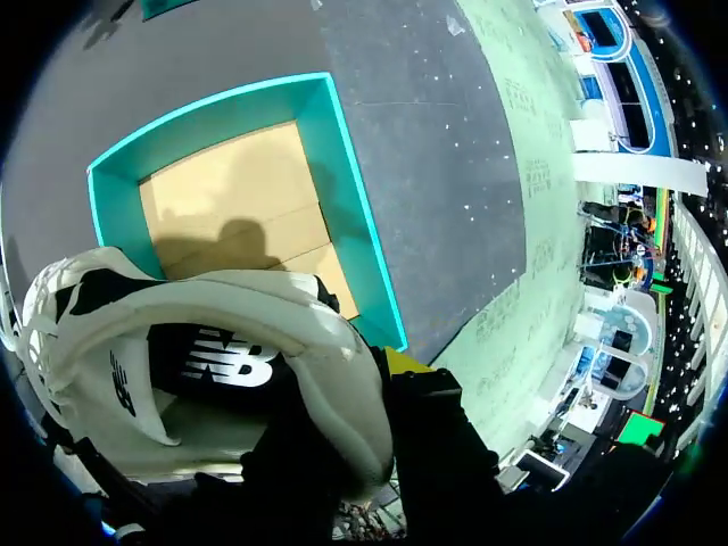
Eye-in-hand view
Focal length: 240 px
<question>does the spot at (313, 240) sit further than 50 centimetres away from the lens</question>
<answer>no</answer>
<question>What's the z-distance of the box wall near (341, 171) from the camera (cm)?</question>
<answer>Depth: 26.3 centimetres.</answer>
<question>For this image, determine the depth of the spot at (233, 80). Answer in cm.</question>
<answer>26.0 centimetres or so.</answer>
<question>Compare the depth of the spot at (170, 240) and the spot at (332, 85); which is closer to the camera?</question>
<answer>It looks like the spot at (332, 85) is nearer.</answer>
